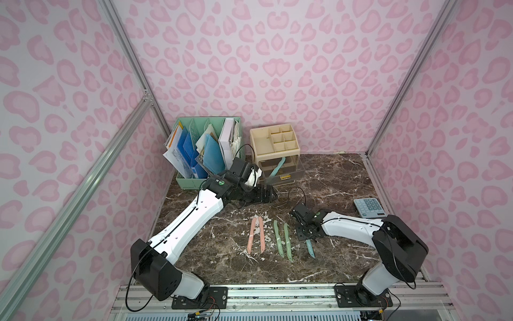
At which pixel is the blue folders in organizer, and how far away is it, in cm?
(188, 153), 99.7 cm
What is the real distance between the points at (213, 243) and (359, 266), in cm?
62.4
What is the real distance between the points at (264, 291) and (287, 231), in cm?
25.7
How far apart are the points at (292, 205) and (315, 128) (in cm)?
45.8
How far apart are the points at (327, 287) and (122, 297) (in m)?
0.790
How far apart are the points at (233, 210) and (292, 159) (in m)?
0.387
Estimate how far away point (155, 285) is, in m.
0.413
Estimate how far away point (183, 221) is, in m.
0.462
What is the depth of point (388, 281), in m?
0.545
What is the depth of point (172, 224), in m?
0.457
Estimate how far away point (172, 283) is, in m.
0.445
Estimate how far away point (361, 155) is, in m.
1.255
